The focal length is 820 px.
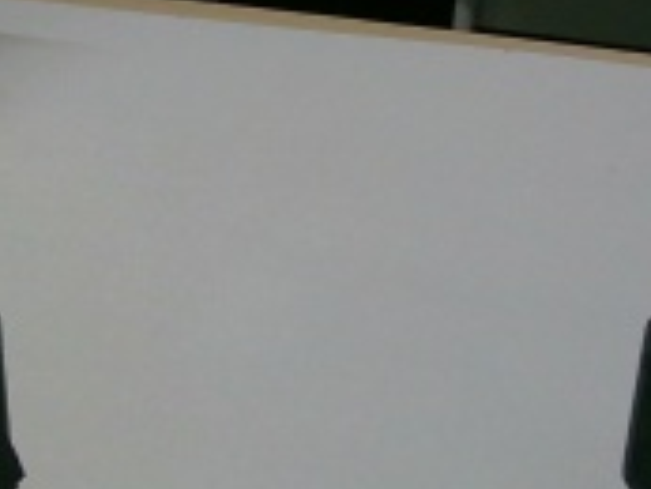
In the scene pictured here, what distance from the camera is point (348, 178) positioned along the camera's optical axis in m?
0.34

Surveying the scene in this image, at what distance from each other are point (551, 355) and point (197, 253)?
0.12 metres

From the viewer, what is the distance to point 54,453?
8.02 inches

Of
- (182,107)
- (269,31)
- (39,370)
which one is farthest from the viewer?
(269,31)

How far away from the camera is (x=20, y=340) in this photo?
0.796 ft

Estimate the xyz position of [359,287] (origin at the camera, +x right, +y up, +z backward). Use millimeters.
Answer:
(10, -15, -271)

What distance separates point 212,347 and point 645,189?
0.620 ft

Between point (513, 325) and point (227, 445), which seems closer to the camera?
point (227, 445)

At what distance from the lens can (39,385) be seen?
22.5cm

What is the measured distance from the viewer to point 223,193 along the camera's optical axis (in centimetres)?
32.3

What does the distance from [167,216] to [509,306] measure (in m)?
0.13

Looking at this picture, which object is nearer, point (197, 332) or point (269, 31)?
point (197, 332)

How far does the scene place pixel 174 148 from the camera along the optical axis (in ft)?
1.17

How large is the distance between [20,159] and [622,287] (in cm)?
24.3

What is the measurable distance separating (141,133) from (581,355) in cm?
21.7

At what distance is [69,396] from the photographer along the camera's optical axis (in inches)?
8.74

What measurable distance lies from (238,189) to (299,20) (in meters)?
0.24

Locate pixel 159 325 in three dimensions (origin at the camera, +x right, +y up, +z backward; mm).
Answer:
(-52, -25, -251)

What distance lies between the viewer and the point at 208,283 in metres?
0.27

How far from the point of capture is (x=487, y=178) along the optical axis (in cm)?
33.7

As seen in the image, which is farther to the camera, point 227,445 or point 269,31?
point 269,31

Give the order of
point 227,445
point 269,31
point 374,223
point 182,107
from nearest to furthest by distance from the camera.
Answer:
point 227,445, point 374,223, point 182,107, point 269,31

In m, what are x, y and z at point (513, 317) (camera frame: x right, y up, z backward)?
(0.058, -0.023, -0.260)
